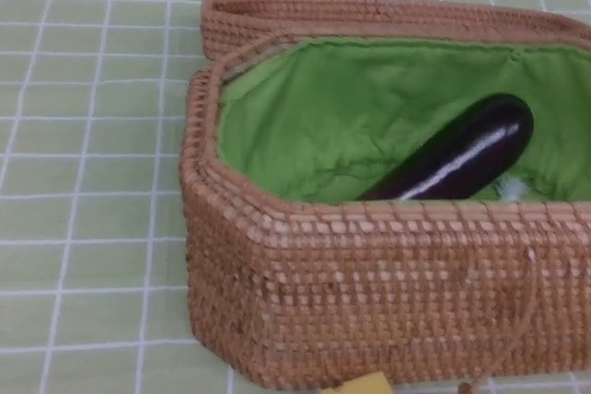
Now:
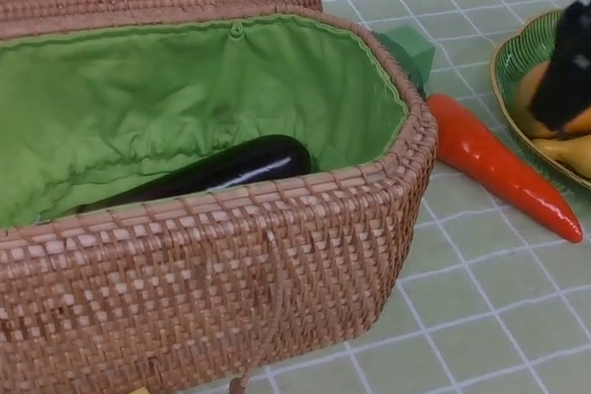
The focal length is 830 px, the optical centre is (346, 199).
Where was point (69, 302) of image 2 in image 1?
[339, 279]
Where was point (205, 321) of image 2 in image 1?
[448, 323]
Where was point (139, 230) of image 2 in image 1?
[412, 226]
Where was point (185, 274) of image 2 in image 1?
[443, 275]
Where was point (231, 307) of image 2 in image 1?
[475, 315]
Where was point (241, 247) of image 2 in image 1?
[501, 259]
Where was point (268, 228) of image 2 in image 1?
[530, 246]
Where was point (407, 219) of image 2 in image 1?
out of view
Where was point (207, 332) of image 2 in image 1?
[447, 333]
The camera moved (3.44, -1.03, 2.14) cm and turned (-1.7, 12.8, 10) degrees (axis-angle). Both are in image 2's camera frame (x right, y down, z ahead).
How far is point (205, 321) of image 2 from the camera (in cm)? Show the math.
Same point in image 1: (448, 323)
Lens distortion: small
Without the rotation = (448, 323) rotated by (1.7, -12.8, -10) degrees = (280, 294)
Shift in x = 280 - 205 = 75 px
Pixels from centre = 280 - 346 = -66 px
Depth = (focal length * move right - pixels from centre * move ahead) / shift = (830 * 3.44 - (-66) * 2.14) / 75 = (2855.2 - (-141.24)) / 75 = 2996.44 / 75 = 40.0 cm
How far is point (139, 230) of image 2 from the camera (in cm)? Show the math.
Same point in image 1: (412, 226)
Lens distortion: small
Without the rotation = (412, 226) rotated by (1.7, -12.8, -10) degrees = (228, 206)
Shift in x = 228 - 139 = 89 px
Pixels from centre = 228 - 346 = -118 px
Depth = (focal length * move right - pixels from centre * move ahead) / shift = (830 * 3.44 - (-118) * 2.14) / 89 = (2855.2 - (-252.52)) / 89 = 3107.72 / 89 = 34.9 cm
